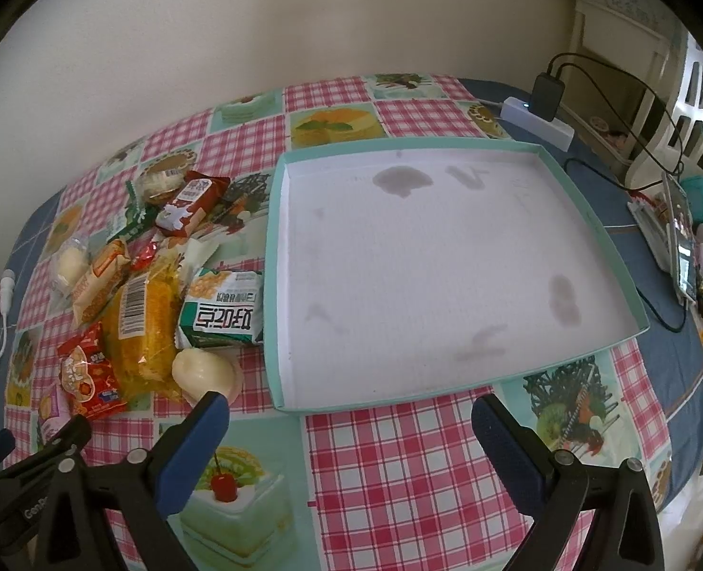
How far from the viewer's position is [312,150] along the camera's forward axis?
0.262m

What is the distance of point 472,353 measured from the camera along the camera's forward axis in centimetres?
17.9

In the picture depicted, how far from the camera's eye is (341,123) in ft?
1.100

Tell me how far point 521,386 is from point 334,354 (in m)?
0.130

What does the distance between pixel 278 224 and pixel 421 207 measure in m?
0.124

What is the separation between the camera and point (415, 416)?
163 millimetres

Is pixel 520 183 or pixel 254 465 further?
pixel 520 183

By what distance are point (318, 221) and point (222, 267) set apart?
3.55 inches

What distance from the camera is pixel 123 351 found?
0.502 ft

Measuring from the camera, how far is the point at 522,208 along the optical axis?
244 mm

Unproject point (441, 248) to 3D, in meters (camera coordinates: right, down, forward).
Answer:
(0.071, -0.030, 0.223)

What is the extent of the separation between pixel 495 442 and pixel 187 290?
0.205 m

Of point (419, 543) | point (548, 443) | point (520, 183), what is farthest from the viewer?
point (520, 183)

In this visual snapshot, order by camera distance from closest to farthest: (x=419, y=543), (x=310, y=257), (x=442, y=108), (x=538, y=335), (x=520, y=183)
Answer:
(x=419, y=543) < (x=538, y=335) < (x=310, y=257) < (x=520, y=183) < (x=442, y=108)

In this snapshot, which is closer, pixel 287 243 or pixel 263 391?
pixel 263 391

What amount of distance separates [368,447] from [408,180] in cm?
23.2

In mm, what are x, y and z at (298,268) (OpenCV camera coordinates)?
(-41, -13, 222)

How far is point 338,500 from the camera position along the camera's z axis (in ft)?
0.447

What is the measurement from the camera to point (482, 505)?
12.5 centimetres

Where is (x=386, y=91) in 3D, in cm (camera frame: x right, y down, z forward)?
(5.3, -29.8, 37.5)

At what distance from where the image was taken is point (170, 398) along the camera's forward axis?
0.177 m

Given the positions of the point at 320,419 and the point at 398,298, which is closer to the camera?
the point at 320,419

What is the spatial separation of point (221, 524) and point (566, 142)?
0.563 meters
